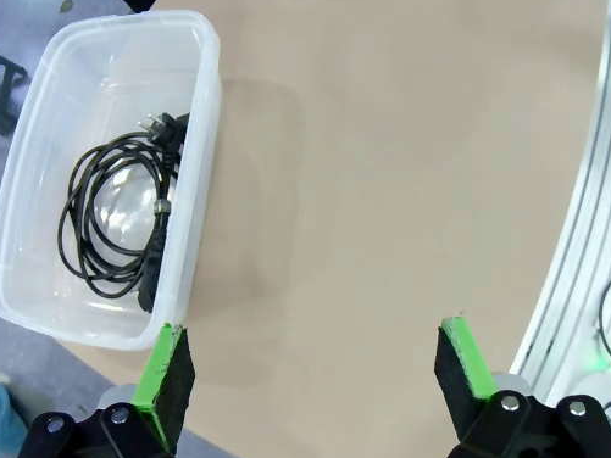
How far do you reckon pixel column 390, row 279 is from pixel column 553, row 43?
A. 24.4 inches
B. 15.1 inches
B
Distance from camera to pixel column 589, row 147 minus distance to pixel column 390, row 279: what is it?
A. 12.9 inches
B. 28.3 inches
C. 62.2 inches
D. 5.9 inches
D
what depth is pixel column 553, row 43 at
A. 10.8 inches
B. 19.1 inches
B
How far back from the lens is pixel column 228, row 68?
A. 7.2 inches
B. 20.2 inches
C. 4.3 inches
D. 12.0 inches
B
Work out whether pixel column 581, row 324 or pixel column 610, row 398 is the more distant one.
A. pixel column 581, row 324
B. pixel column 610, row 398
A
Estimate depth: pixel column 427, row 351.
A. 17.0 inches
B. 33.6 inches
C. 66.3 inches
A
